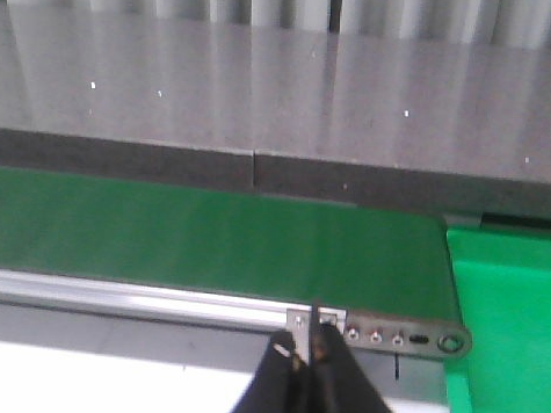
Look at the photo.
| estimated depth of the surface at x=399, y=0 | 108 cm |
| sensor-to-surface at x=196, y=145 distance | 55 cm |
| more distant: the surface at x=530, y=371 or the surface at x=323, y=157 | The surface at x=323, y=157 |
| real distance the surface at x=110, y=346 to the surface at x=210, y=393 | 9 cm |
